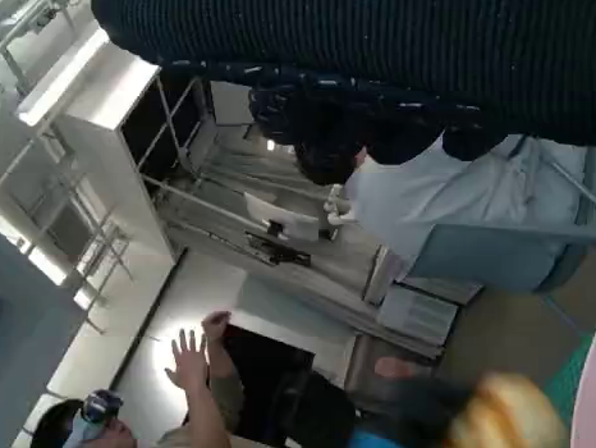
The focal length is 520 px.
depth from camera for point (78, 242)
A) 1.94 m
B) 3.79 m
C) 14.38 m
D) 7.38 m
Answer: B)
From the camera, how far is point (363, 210)?
A) 2.32 m
B) 1.43 m
Answer: B)
Quick one: depth of point (73, 371)?
A) 2.54 m
B) 6.71 m
C) 4.13 m
Answer: C)
What's the depth of point (31, 220) in this frame?
A) 1.96 m
B) 3.12 m
C) 0.77 m
D) 1.23 m
Answer: B)
Say the depth of point (354, 321).
A) 4.19 m
B) 8.51 m
C) 17.32 m
D) 35.24 m
Answer: A)
Of point (87, 295) and point (28, 384), which has the smaller depth?
A) point (87, 295)
B) point (28, 384)
Answer: B)
